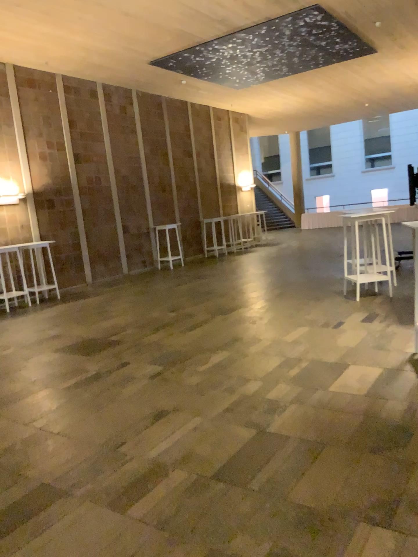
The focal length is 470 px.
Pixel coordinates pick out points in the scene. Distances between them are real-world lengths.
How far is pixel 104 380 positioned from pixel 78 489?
1.69 m

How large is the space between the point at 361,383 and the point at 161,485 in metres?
1.82

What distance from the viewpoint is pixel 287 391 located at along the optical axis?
11.8 feet

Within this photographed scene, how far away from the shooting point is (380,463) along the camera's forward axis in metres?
2.56

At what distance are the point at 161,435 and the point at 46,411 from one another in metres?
1.15

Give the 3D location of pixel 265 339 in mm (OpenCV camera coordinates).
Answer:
(609, 710, 4934)

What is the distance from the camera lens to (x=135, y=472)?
106 inches

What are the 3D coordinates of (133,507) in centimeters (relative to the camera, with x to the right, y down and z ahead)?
(-39, 120, 239)

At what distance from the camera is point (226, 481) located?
8.31ft

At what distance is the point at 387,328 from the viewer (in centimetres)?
488

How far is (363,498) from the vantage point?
2277 millimetres

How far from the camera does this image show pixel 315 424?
3061 mm

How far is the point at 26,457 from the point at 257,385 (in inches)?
69.8

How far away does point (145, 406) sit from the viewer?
141 inches

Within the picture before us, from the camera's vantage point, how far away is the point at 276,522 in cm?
217

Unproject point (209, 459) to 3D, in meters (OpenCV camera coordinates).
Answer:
(0.01, 1.11, 2.77)
